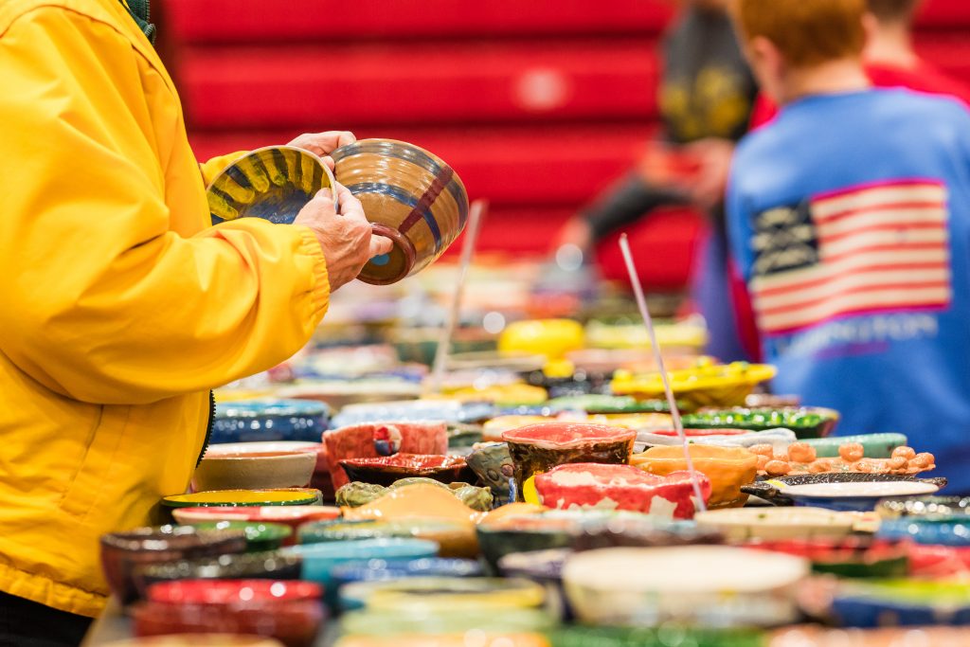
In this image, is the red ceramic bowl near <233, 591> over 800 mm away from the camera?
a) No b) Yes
b
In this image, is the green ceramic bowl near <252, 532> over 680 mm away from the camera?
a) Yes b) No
a
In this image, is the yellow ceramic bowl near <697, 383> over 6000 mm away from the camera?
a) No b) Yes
a
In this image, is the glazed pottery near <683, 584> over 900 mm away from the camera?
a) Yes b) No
a
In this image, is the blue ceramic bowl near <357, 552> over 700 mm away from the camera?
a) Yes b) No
a
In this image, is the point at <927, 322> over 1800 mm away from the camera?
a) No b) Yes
b
